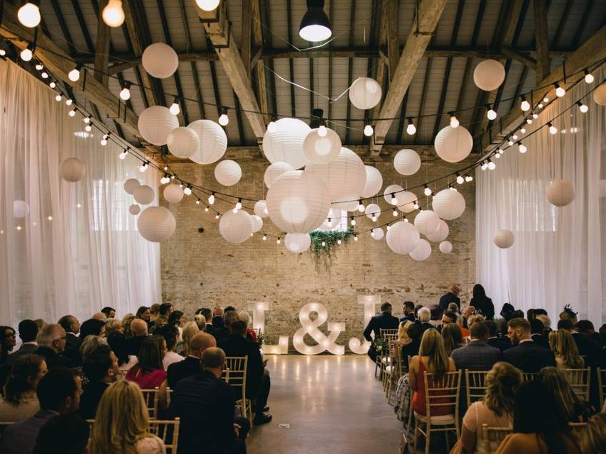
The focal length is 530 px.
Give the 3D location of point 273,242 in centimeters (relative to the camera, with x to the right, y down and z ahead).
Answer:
(-69, 38, 1267)

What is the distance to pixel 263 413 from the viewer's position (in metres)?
6.48

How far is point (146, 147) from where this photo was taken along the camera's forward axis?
41.1ft

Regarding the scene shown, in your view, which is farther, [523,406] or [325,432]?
[325,432]

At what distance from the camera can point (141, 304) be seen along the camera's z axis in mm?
11434

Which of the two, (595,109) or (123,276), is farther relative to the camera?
(123,276)

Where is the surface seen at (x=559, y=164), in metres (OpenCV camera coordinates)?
(4.07, -0.99, 8.35)

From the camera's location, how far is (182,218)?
1291cm

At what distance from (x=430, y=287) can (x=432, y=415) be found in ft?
25.7

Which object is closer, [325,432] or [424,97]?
[325,432]

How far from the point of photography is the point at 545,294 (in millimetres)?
8638

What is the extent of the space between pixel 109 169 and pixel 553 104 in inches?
320

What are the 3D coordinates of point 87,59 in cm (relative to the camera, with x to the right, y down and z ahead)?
(-404, -315, 1005)

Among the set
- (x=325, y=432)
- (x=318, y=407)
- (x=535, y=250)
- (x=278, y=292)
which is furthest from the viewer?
(x=278, y=292)

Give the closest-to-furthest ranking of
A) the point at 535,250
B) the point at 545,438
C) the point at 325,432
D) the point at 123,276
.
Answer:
the point at 545,438
the point at 325,432
the point at 535,250
the point at 123,276

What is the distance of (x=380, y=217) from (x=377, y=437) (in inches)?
288

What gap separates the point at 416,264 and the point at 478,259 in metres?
1.42

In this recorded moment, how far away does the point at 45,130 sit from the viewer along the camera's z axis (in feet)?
26.5

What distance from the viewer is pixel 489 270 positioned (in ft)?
38.0

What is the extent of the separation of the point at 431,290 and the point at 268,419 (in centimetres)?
708

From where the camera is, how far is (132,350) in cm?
554

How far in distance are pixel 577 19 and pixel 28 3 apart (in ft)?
29.5

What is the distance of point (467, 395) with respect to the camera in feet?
14.0
